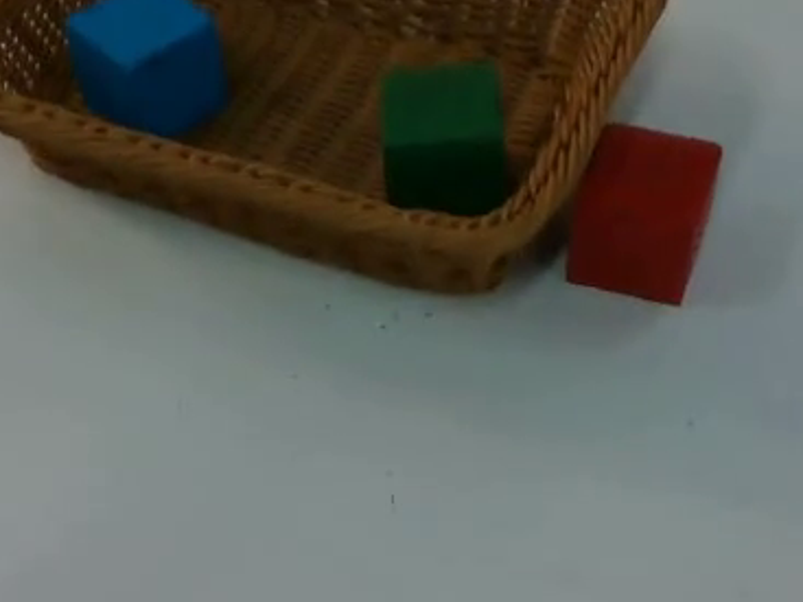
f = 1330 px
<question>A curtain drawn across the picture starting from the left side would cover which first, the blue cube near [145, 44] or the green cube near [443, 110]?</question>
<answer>The blue cube</answer>
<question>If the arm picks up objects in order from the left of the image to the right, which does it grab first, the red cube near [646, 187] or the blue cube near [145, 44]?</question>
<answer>The blue cube</answer>
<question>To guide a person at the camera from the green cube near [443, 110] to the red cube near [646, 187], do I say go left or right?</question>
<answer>Right</answer>
